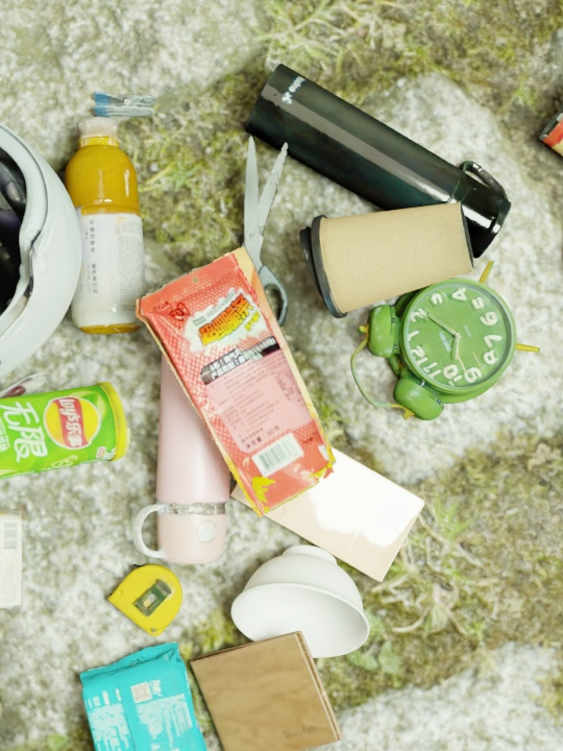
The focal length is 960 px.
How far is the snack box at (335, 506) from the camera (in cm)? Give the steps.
Edges: (269, 511), (385, 577)
Physical size across the view: about 12.0 cm
Size in pixels = sqrt((385 - 269)^2 + (577 - 511)^2) = 133 px
Distance = focal length * physical size / size in pixels = 960 * 12.0 / 133 = 86.6 cm
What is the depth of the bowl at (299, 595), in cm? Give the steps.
Edges: (231, 616), (367, 617)
Physical size across the view: about 11.8 cm
Size in pixels = sqrt((367 - 231)^2 + (617 - 616)^2) = 136 px
Distance = focal length * physical size / size in pixels = 960 * 11.8 / 136 = 83.3 cm
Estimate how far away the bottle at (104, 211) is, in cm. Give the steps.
Edges: (99, 116), (109, 333)
Physical size across the view: about 19.3 cm
Size in pixels = sqrt((109 - 99)^2 + (333 - 116)^2) = 217 px
Distance = focal length * physical size / size in pixels = 960 * 19.3 / 217 = 85.4 cm
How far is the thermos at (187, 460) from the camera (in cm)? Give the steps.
Edges: (170, 365), (138, 551)
Physical size across the view: about 16.5 cm
Size in pixels = sqrt((170 - 138)^2 + (551 - 365)^2) = 189 px
Distance = focal length * physical size / size in pixels = 960 * 16.5 / 189 = 83.8 cm
